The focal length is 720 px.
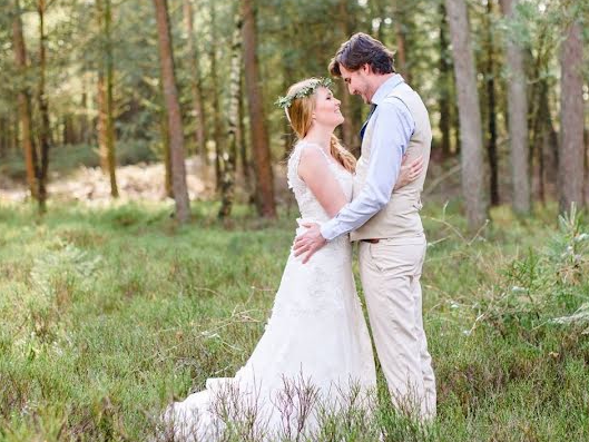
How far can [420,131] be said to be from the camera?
177 inches

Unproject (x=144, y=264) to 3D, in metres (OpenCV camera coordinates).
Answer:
(-2.26, 0.66, 11.08)

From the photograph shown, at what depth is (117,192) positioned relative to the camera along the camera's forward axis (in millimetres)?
27717

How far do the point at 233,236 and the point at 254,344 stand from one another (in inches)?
335

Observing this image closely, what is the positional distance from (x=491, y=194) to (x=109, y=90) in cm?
1332

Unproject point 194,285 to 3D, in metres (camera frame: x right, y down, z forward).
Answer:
(-1.28, 0.83, 9.37)

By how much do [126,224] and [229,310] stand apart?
12.5m

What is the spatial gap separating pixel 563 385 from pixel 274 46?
19.0 meters

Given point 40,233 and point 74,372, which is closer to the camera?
point 74,372

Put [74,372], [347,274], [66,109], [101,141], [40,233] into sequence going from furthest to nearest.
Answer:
1. [66,109]
2. [101,141]
3. [40,233]
4. [74,372]
5. [347,274]

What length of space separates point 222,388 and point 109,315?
3.35 metres

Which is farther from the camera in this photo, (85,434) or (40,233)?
(40,233)

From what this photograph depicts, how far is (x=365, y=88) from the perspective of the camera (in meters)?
4.51

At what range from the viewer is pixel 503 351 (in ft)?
19.0

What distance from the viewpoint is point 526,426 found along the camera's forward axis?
4.09 m

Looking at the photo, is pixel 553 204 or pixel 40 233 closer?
pixel 40 233

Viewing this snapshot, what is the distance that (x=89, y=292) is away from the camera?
8.94 m

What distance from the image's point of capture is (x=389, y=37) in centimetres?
2663

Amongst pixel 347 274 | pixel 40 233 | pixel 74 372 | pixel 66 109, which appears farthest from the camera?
pixel 66 109

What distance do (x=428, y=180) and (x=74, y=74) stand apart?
52.0ft

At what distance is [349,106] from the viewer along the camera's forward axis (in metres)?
23.0

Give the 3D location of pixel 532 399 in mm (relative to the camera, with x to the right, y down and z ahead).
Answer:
(1607, 1202, 4801)

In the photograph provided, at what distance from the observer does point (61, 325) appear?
23.5ft
